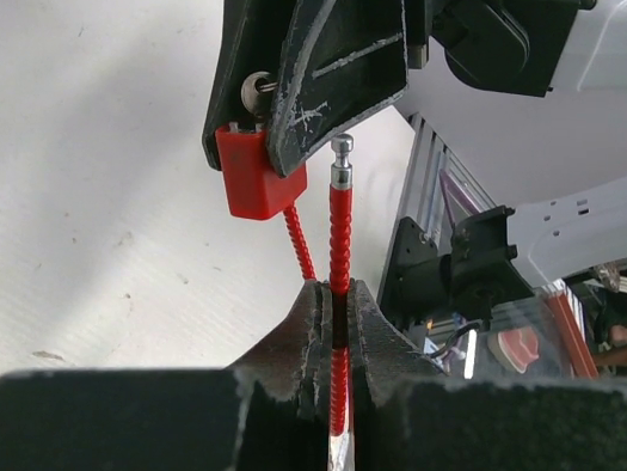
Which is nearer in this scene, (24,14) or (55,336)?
(55,336)

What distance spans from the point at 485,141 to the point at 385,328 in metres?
0.68

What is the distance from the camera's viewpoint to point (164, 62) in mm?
393

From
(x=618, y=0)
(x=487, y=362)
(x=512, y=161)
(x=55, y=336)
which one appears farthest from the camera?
(x=512, y=161)

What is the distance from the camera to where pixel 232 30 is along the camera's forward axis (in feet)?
0.53

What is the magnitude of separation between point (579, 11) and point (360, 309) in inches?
8.94

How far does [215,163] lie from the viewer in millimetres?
163

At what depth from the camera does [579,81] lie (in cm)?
26.4

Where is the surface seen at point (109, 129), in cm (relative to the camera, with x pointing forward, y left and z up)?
(34.0, 14.5, 7.5)

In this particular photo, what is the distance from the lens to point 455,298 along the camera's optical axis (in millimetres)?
442

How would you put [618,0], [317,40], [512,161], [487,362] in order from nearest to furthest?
[317,40], [618,0], [487,362], [512,161]

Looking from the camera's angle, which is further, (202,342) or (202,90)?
(202,90)

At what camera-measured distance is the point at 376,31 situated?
17.9 centimetres

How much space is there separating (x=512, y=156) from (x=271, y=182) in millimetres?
653

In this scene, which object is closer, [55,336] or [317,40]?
[317,40]

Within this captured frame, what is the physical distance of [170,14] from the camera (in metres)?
0.41

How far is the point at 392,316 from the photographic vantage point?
1.596ft

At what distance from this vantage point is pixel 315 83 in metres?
0.16

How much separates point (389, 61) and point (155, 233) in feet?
0.72

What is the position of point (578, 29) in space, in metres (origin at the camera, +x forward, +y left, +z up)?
(0.244, -0.145, 0.112)

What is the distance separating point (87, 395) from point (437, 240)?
1.986ft

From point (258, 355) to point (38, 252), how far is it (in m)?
0.25

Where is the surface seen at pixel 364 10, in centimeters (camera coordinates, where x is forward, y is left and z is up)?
(17.6, -2.0, 8.6)
